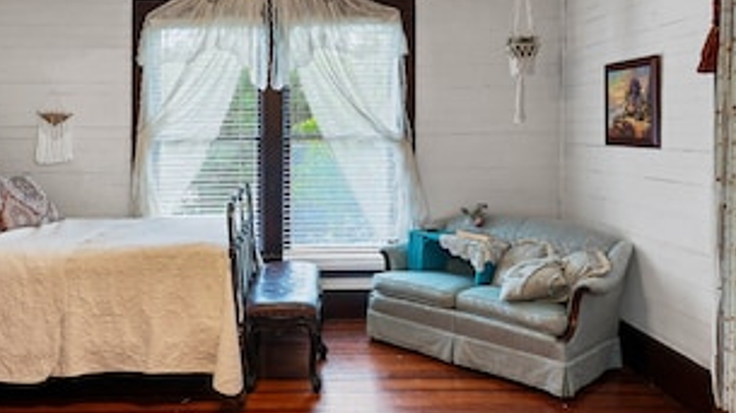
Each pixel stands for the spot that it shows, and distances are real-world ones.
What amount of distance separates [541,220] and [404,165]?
3.40ft

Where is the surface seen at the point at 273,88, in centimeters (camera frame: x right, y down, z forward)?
(-72, -89, 516)

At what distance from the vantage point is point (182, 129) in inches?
203

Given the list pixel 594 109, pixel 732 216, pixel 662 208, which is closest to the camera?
pixel 732 216

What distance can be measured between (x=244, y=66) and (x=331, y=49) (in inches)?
26.0

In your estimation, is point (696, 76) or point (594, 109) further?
point (594, 109)

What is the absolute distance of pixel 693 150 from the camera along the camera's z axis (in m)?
3.85

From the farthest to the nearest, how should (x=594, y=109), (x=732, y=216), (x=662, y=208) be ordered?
1. (x=594, y=109)
2. (x=662, y=208)
3. (x=732, y=216)

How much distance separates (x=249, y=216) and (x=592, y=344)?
2185 mm

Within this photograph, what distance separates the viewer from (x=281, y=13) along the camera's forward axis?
5.09 m

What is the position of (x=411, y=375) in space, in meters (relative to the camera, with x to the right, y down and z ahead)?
(0.23, 0.98, 4.20)

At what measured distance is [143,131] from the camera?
506 centimetres

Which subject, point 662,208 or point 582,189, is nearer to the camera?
point 662,208

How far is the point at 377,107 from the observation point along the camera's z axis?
5303 mm

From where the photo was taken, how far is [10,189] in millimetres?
4208

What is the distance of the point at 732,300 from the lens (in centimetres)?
341

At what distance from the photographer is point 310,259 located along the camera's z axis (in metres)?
5.37

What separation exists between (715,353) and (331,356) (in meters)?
2.08

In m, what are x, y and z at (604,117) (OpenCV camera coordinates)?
(1.50, -0.59, 4.76)

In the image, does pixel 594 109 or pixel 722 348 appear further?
pixel 594 109

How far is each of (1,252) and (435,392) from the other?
2.42m

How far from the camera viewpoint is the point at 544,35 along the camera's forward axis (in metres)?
5.35

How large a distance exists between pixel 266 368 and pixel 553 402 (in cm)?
160
